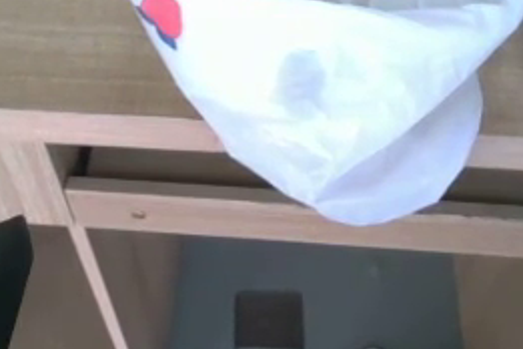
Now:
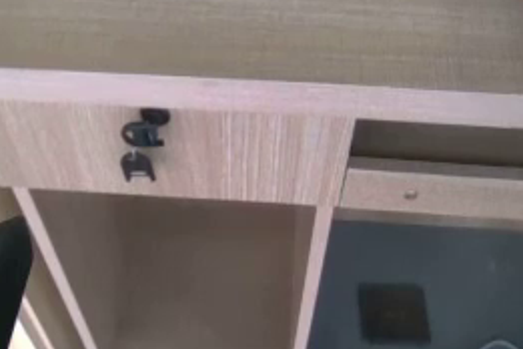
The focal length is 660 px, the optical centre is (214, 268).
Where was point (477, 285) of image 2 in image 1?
[357, 293]
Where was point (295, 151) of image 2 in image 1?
[4, 172]
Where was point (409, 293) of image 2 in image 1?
[288, 301]
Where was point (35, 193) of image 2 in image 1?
out of view
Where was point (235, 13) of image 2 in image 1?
out of view
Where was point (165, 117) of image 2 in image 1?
out of view
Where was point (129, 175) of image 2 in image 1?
out of view
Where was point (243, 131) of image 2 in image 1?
out of view
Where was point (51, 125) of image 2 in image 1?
out of view
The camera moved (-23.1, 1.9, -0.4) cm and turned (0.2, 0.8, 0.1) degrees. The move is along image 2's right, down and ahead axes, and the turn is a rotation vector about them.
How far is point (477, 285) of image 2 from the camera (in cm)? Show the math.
In image 1: (357, 293)
Lens distortion: small
With the camera's turn undone = (357, 293) rotated by (-0.2, -0.8, -0.1) degrees = (347, 295)
Disparity in x = 347 - 477 = -130 px
Pixels from centre = 347 - 214 = 133 px
Depth = (focal length × move right - pixels from centre × move ahead) / disparity = (660 × (-23.1) - 133 × (-0.4)) / (-130) = (-15246 - (-53.2)) / (-130) = -15192.8 / (-130) = 116.9 cm
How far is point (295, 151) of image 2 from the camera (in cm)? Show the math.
In image 1: (4, 172)
Lens distortion: small
With the camera's turn undone = (4, 172) rotated by (-0.2, -0.8, -0.1) degrees = (-6, 174)
Disparity in x = -6 - 295 = -301 px
Pixels from centre = -6 - 214 = -220 px
Depth = (focal length × move right - pixels from centre × move ahead) / disparity = (660 × (-23.1) - (-220) × (-0.4)) / (-301) = (-15246 - 88) / (-301) = -15334 / (-301) = 50.9 cm
